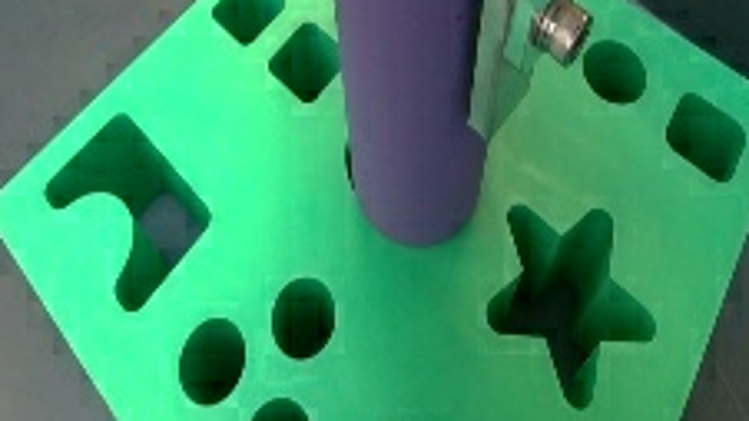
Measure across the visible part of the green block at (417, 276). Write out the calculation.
Real span: about 24.2 cm
Endpoints: (50, 144), (693, 375)
Span in pixels = sqrt((693 - 50)^2 + (375 - 144)^2) = 683 px
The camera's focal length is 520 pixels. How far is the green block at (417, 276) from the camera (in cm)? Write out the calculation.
Distance = focal length * real span / span in pixels = 520 * 24.2 / 683 = 18.4 cm
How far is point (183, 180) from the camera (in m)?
0.199
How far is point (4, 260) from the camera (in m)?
0.238
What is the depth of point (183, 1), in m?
0.307
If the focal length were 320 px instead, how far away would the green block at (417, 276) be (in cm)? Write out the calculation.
Distance = focal length * real span / span in pixels = 320 * 24.2 / 683 = 11.3 cm
